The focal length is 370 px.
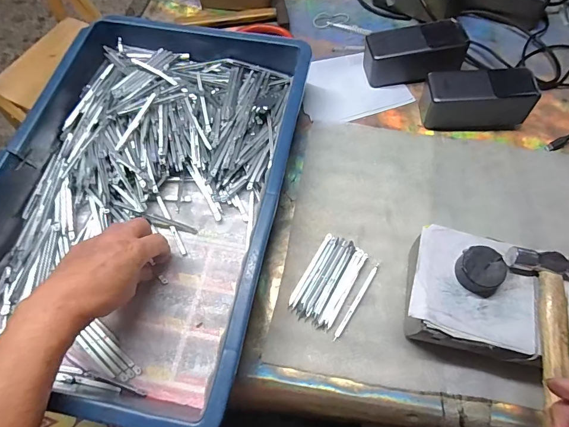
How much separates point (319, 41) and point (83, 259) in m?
0.432

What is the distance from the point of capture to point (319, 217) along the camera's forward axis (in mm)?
432

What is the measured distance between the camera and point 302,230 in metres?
0.426

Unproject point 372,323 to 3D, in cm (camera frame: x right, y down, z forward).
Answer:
(9.2, 11.4, 37.5)

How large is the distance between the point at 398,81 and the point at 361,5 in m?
0.171

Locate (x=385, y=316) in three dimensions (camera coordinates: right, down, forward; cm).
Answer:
(10.6, 10.8, 37.8)

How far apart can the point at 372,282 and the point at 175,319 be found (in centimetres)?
21.0

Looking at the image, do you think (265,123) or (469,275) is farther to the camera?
(265,123)

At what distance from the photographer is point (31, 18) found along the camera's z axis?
133.3 centimetres

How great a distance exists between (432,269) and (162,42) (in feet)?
1.407

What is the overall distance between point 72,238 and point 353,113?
370 millimetres

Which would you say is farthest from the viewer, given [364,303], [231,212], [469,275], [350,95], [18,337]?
[350,95]

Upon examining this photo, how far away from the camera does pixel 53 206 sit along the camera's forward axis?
1.383ft

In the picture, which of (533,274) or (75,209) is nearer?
(533,274)

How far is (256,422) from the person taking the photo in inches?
15.53

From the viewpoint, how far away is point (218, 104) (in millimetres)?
460

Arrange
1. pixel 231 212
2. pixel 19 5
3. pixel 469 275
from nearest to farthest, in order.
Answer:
pixel 469 275 < pixel 231 212 < pixel 19 5

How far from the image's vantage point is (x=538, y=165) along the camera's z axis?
0.441m

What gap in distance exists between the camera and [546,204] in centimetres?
41.8

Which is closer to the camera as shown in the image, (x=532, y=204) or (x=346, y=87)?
(x=532, y=204)

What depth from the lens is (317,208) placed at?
0.438 meters

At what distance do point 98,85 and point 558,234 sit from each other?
0.570 meters

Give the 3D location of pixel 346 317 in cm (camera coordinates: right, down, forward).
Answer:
(6.5, 10.8, 37.8)
